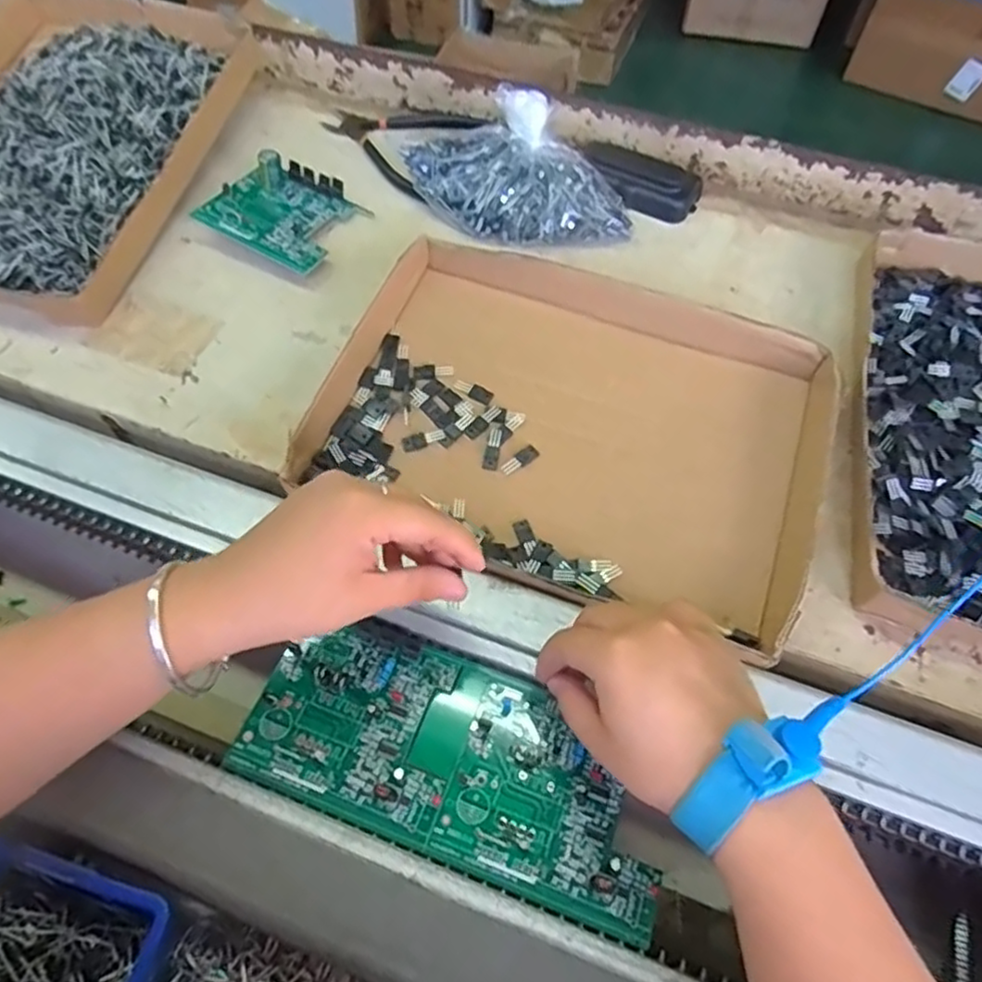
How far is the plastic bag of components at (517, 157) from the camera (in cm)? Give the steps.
Edges: (415, 189), (614, 189)
Physical span: about 15.9 cm
Apparent span = 614 - 415 = 199 px
Focal length: about 670 px
Depth = focal length * physical span / apparent span = 670 * 15.9 / 199 = 53.5 cm
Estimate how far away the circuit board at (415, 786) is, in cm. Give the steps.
Edges: (251, 708), (660, 886)
Physical span: about 22.9 cm
Apparent span = sqrt((660 - 251)^2 + (886 - 708)^2) = 446 px
Depth = focal length * physical span / apparent span = 670 * 22.9 / 446 = 34.4 cm
